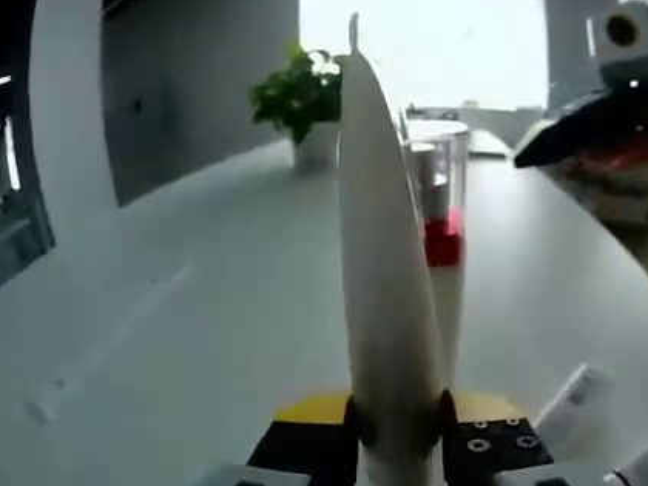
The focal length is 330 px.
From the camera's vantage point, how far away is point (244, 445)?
17.4 centimetres

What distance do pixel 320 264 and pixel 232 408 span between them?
0.205 metres

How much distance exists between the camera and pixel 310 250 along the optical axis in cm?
41.2

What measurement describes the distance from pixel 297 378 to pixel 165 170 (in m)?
2.924

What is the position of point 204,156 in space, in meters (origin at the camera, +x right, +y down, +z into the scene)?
(-1.028, -0.713, 2.567)

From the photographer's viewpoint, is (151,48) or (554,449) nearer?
(554,449)

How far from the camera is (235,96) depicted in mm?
2303

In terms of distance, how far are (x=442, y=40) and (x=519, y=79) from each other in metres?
0.578

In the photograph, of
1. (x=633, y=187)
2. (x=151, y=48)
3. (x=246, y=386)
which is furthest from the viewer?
(x=151, y=48)

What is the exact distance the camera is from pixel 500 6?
1.506 m

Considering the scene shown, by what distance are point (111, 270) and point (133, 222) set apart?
0.847 feet

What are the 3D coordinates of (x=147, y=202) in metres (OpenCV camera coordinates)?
(-0.508, -0.113, 0.829)

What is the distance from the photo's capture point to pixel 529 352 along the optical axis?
200 millimetres

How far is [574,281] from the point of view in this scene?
10.35 inches

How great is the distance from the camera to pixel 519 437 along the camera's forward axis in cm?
6.5

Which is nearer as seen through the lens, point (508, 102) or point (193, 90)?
point (508, 102)

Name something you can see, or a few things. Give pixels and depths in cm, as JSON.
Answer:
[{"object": "potted plant", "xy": [304, 101], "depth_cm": 79.8}, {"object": "white table", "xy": [172, 320], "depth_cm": 30.8}, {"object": "white pump bottle", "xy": [388, 258], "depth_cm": 8.0}]

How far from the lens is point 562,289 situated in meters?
0.258
